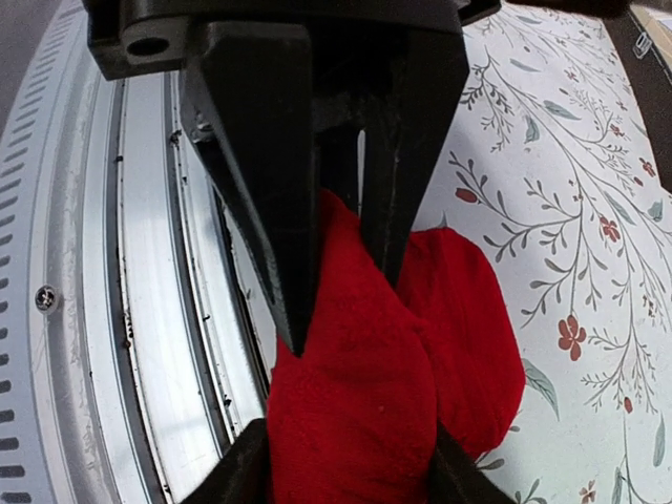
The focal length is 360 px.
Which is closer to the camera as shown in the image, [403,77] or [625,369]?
[403,77]

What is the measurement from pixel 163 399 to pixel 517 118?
8.68 inches

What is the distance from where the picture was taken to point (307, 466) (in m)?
0.071

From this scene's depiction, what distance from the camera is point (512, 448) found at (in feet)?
0.348

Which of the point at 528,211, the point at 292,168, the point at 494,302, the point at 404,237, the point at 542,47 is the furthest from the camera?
the point at 542,47

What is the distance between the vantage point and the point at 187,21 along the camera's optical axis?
46 millimetres

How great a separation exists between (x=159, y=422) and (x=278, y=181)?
92 mm

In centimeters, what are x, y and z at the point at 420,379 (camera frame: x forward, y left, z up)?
(7.7, -1.9, -3.0)

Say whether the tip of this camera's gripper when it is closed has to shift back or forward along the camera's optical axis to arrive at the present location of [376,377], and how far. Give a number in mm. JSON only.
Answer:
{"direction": "back", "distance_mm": 18}

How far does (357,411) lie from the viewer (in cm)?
7.3

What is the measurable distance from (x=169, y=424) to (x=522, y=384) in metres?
0.118

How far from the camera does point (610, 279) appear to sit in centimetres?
14.1

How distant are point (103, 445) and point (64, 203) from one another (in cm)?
10.3

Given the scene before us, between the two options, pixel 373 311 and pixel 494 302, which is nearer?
pixel 373 311

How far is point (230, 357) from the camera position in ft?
0.368

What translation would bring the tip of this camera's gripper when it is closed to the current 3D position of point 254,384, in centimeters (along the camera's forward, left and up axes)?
(1.6, 2.9, 0.8)

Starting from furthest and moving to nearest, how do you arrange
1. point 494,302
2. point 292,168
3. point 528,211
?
1. point 528,211
2. point 494,302
3. point 292,168

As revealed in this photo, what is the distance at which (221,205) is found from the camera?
0.137 m

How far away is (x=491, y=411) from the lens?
98 mm

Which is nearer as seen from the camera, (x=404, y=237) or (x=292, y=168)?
(x=292, y=168)

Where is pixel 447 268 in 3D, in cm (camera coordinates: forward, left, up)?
(12.1, -3.8, -0.6)

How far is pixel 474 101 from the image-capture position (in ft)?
0.597

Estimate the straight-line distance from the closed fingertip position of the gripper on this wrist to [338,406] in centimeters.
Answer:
2.6

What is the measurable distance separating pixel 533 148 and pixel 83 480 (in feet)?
0.831

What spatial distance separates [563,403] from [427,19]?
140mm

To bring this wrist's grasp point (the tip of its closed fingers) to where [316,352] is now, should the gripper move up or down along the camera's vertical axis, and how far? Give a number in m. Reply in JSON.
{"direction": "up", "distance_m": 0.029}

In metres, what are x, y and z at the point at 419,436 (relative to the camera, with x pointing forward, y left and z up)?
(0.071, -0.018, -0.042)
